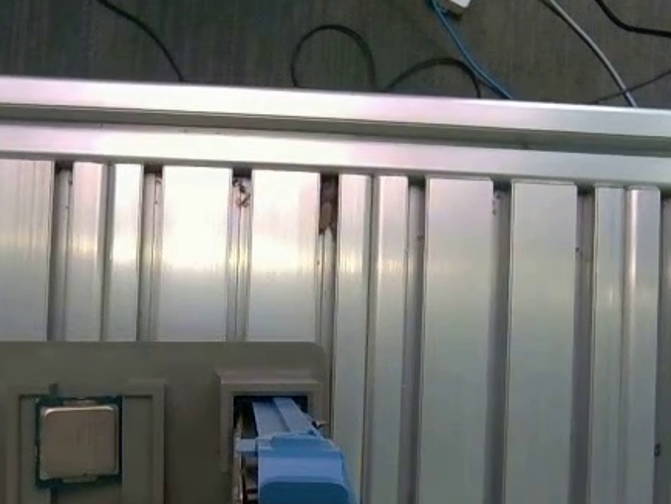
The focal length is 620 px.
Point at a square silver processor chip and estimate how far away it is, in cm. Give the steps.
Pixel: (78, 433)
Edges: (39, 441), (118, 441)
Apparent span = 118 - 39 = 79 px
Actual span ~ 3.2 cm
Distance from the camera = focal length * actual span / apparent span = 620 * 3.2 / 79 = 25.1 cm
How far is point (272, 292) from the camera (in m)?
0.278
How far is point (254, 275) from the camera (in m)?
0.277
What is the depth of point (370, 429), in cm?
27.8
